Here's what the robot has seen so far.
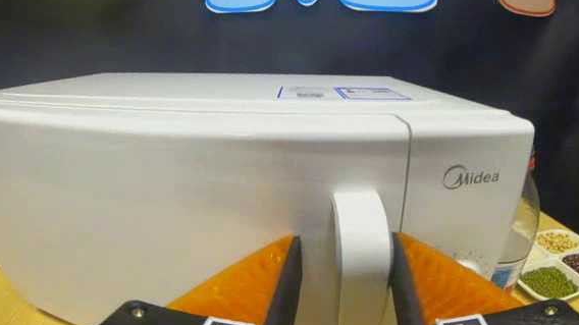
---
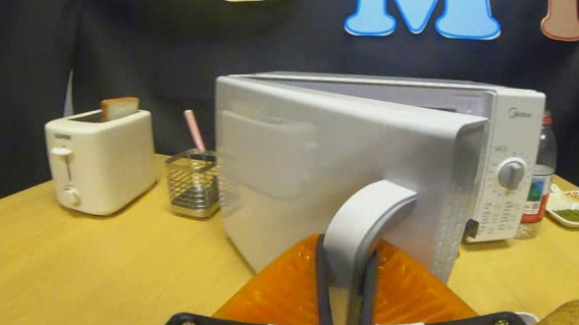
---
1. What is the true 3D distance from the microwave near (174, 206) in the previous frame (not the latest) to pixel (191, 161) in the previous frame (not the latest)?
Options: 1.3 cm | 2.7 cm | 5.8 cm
2.7 cm
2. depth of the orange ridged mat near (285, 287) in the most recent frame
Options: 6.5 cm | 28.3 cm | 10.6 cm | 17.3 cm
10.6 cm
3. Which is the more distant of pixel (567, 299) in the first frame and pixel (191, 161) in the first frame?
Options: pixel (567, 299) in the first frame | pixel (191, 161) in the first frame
pixel (567, 299) in the first frame
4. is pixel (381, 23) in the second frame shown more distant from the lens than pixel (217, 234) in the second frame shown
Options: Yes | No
Yes
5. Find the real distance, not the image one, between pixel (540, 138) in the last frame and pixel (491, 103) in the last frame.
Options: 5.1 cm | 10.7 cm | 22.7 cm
10.7 cm
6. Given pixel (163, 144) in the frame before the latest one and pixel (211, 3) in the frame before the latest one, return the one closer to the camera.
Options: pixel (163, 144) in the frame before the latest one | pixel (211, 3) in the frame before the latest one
pixel (163, 144) in the frame before the latest one
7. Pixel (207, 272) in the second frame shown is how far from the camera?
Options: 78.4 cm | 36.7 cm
36.7 cm
